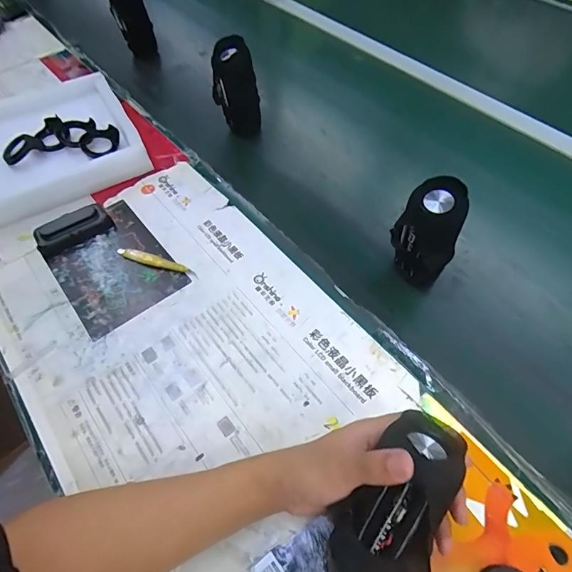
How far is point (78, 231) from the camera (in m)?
0.59
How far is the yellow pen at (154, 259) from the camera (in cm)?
57.5
